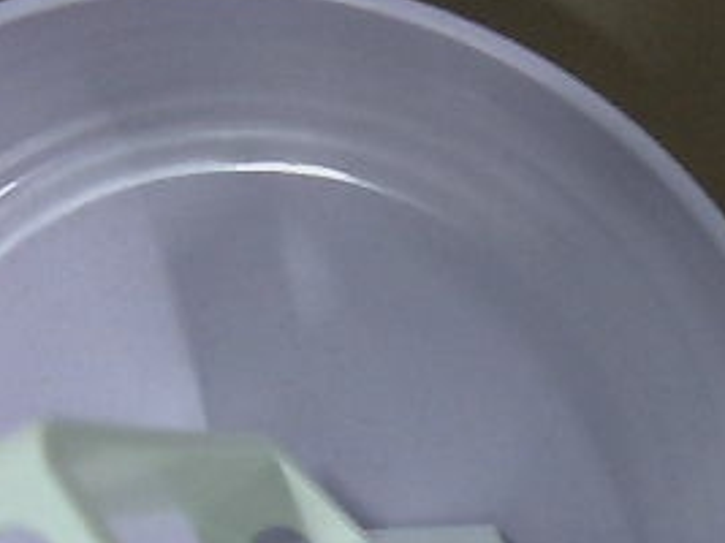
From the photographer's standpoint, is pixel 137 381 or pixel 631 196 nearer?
pixel 631 196

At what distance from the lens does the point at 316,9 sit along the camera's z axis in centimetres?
20.2

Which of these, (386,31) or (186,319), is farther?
(186,319)

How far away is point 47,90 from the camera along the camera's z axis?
0.703 ft

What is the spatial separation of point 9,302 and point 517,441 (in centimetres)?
9.2

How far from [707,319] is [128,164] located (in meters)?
0.10

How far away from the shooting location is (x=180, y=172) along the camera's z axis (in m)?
0.22

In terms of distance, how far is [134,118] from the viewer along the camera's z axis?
217 mm

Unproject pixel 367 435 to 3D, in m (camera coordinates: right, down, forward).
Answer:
(0.001, 0.030, 0.226)

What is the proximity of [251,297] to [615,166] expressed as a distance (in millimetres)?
67

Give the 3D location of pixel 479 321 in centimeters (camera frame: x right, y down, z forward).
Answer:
(2.0, 0.9, 21.9)

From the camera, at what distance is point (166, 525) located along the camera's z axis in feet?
0.74

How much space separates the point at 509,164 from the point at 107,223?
0.07m

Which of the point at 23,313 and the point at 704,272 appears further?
the point at 23,313

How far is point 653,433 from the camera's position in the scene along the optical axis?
0.22 meters

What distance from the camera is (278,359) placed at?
0.737 feet

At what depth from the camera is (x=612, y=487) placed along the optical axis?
0.22 m

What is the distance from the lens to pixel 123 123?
217mm

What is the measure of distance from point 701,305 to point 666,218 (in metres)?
0.02

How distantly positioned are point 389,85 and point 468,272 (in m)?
0.03

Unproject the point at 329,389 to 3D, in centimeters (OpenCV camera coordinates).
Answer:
(-0.6, 2.1, 22.5)
